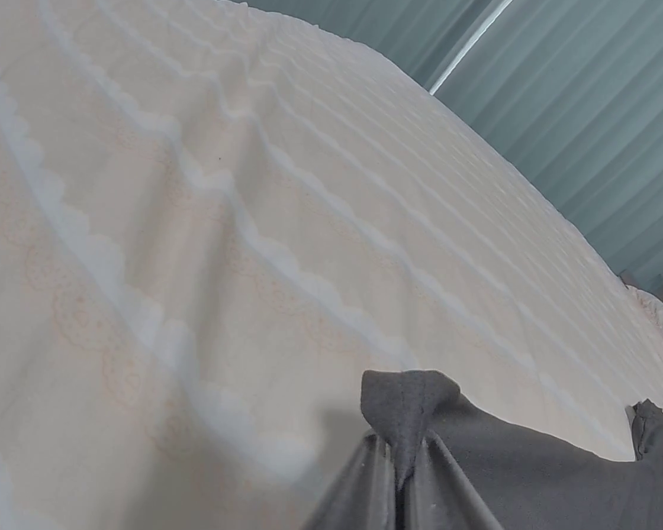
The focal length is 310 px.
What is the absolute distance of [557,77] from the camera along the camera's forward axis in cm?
96.3

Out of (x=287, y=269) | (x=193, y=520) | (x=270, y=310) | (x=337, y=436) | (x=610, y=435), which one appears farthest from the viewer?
(x=610, y=435)

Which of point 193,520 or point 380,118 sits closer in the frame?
point 193,520

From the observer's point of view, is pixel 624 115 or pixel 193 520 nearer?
pixel 193 520

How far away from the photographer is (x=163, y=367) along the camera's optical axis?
9.8cm

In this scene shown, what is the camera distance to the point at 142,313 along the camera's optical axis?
108mm

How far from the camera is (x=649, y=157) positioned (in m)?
0.885

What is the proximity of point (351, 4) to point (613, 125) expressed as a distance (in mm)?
1341

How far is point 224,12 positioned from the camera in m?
0.412

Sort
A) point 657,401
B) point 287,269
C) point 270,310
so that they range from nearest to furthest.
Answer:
1. point 270,310
2. point 287,269
3. point 657,401

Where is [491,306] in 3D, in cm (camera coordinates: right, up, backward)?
(13.5, -3.5, -23.7)

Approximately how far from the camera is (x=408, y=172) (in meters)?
0.334

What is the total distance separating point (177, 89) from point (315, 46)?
460 mm

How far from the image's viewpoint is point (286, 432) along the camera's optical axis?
105mm

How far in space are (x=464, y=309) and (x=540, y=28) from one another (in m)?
1.452

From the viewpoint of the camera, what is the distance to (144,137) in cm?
16.4

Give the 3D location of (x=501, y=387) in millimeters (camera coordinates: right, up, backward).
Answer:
(111, -83, -176)

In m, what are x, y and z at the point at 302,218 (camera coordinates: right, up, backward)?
(-0.018, 0.028, -0.189)

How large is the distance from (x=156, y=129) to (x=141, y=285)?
11.3 centimetres

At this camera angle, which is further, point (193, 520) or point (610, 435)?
point (610, 435)

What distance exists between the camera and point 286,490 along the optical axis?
91mm

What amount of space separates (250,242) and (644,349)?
2.956 ft

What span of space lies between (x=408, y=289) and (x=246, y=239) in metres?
0.104
